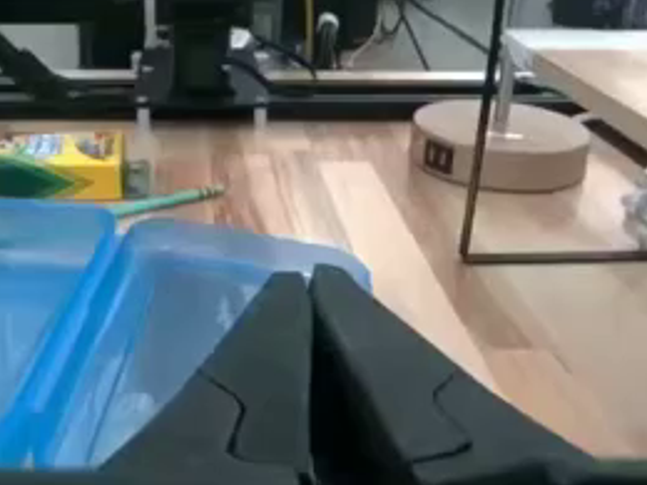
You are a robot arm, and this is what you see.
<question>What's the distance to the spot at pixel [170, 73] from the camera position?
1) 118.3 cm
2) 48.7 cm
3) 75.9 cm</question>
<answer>3</answer>
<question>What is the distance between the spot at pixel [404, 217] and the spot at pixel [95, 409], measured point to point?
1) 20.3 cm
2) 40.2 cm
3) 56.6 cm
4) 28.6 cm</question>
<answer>4</answer>
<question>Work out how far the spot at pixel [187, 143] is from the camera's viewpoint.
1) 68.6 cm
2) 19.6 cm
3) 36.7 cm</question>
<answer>1</answer>
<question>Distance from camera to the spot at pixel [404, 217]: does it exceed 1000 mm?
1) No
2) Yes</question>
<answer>1</answer>
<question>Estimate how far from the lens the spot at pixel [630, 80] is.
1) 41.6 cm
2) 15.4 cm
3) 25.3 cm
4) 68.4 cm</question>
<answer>1</answer>
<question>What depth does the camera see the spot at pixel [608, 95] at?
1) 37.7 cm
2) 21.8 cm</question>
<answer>1</answer>
